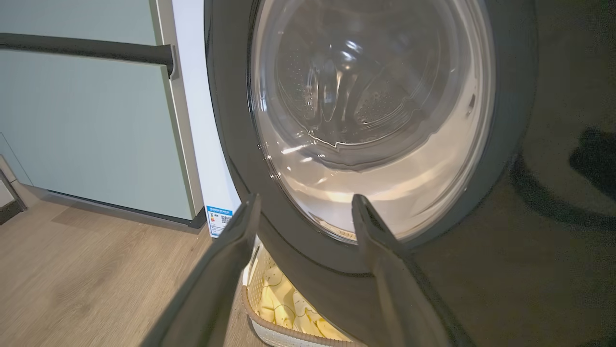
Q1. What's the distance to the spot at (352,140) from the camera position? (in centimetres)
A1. 43.9 centimeters

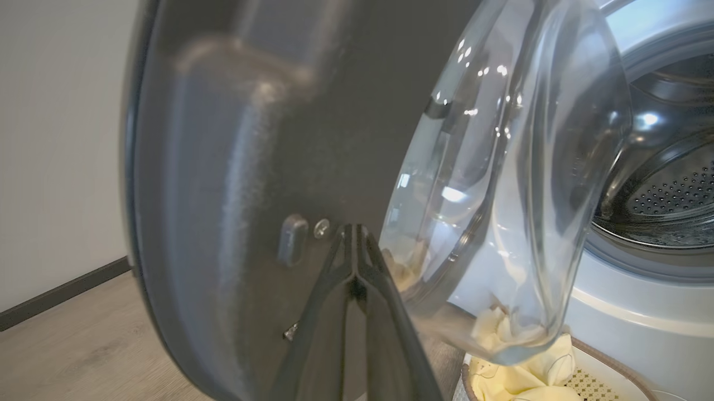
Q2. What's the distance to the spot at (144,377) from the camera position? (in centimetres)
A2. 52.1 centimeters

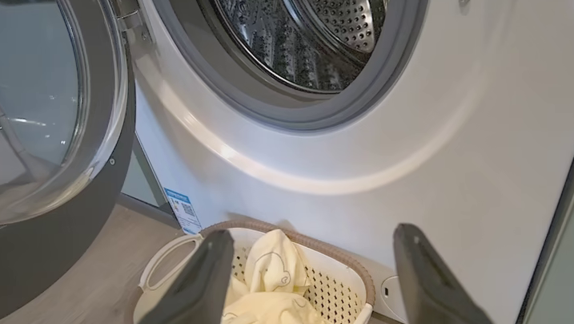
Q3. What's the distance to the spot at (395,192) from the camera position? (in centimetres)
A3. 40.3 centimeters

